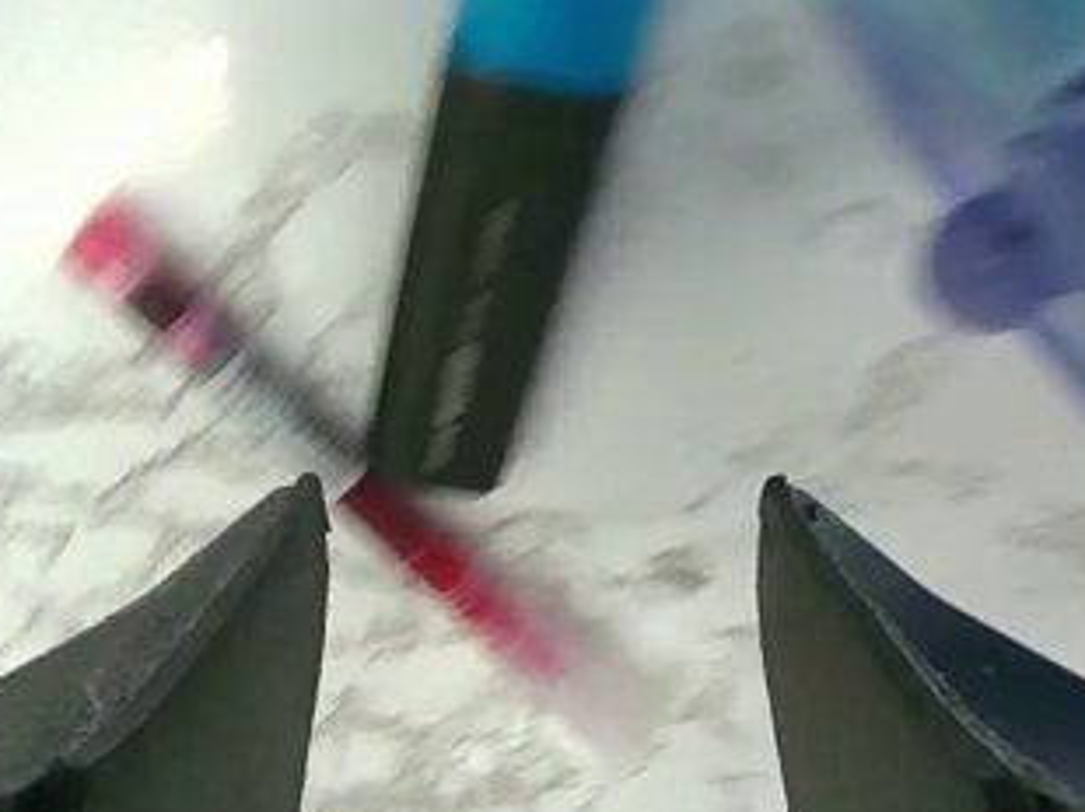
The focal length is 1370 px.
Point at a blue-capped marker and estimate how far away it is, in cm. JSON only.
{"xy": [505, 264], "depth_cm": 20.7}
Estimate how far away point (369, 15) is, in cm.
20.0
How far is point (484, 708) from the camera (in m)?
0.263
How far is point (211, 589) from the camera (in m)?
0.112
